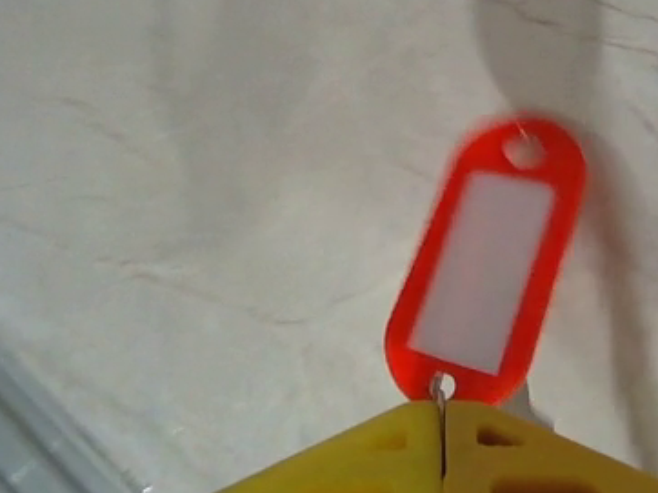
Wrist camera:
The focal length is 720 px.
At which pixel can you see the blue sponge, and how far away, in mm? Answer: I can't see the blue sponge here.
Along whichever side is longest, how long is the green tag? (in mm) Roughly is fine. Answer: I don't see any green tag in this image.
